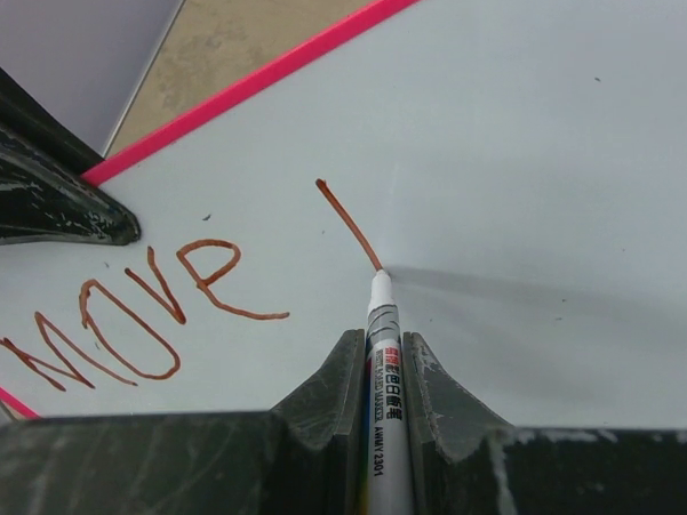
Input: depth from camera for the surface at [565, 435]
Report lengths in centimetres. No need to be exact.
Output: 3
Input: how much further back is the surface at [149, 276] compared to the surface at [584, 2]
Report lengths in centimetres. No need to be exact.
Output: 8
Input: Determine whether the surface at [66, 489] is positioned farther from the camera than the surface at [317, 134]. (yes/no)
Output: no
Input: which one closer to camera, the surface at [296, 385] or the surface at [654, 42]?
Output: surface at [654, 42]
